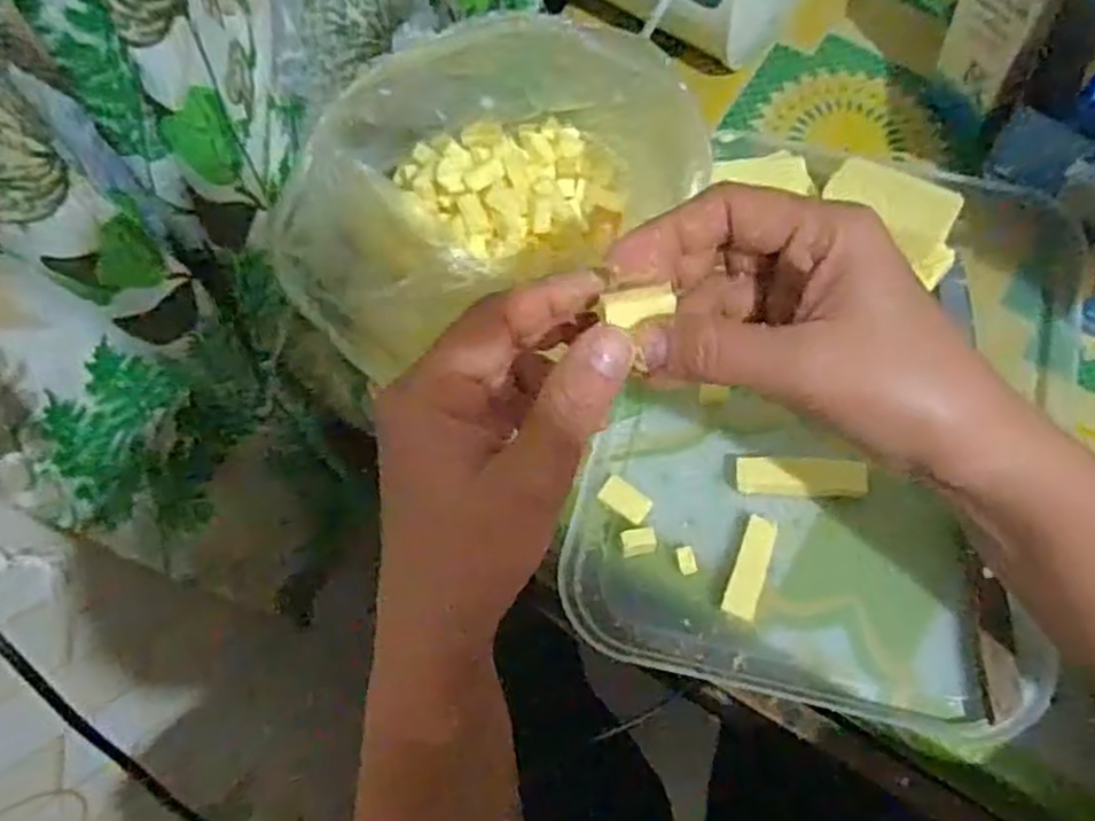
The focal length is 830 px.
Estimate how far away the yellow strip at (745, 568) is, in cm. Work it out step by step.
Edge pixels: (766, 518), (734, 620)
Physical size: about 5.4 cm
Apparent size = sqrt((766 - 734)^2 + (620 - 518)^2) = 107 px
Depth = focal length * physical size / apparent size = 830 * 5.4 / 107 = 41.9 cm
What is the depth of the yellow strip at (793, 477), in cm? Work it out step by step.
Edge pixels: (734, 475), (869, 479)
Physical size: about 7.0 cm
Apparent size = sqrt((869 - 734)^2 + (479 - 475)^2) = 135 px
Depth = focal length * physical size / apparent size = 830 * 7.0 / 135 = 43.0 cm
